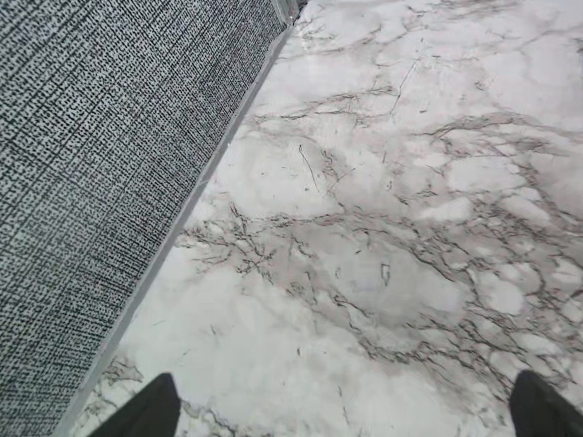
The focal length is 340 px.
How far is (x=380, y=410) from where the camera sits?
0.708ft

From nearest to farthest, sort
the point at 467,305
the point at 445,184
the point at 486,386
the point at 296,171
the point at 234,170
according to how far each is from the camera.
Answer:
the point at 486,386, the point at 467,305, the point at 445,184, the point at 296,171, the point at 234,170

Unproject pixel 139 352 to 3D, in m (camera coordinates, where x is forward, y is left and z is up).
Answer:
(0.300, 0.120, -0.101)

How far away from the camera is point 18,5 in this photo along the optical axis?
0.283m

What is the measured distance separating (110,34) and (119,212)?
0.162 m

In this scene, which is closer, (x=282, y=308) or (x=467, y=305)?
(x=467, y=305)

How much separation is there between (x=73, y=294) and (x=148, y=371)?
0.412 feet

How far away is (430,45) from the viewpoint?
33.7 cm

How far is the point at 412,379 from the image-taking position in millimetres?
216

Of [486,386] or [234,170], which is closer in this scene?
[486,386]

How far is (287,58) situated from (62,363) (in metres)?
0.379

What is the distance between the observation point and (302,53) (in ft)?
1.338

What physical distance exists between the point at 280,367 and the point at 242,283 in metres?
0.073

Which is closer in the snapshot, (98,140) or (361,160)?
(361,160)

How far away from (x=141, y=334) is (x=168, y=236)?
8.4 cm

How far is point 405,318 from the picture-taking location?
23.3cm

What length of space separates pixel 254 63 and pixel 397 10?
8.45 inches

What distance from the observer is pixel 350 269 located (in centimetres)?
26.4

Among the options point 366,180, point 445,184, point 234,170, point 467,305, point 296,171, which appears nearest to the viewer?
point 467,305

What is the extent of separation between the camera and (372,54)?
36.4 centimetres

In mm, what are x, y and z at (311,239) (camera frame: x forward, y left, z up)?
(288, -19, -16)

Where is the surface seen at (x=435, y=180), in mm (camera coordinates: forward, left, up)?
(269, -123, 30)

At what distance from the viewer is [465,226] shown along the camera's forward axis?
0.799 feet
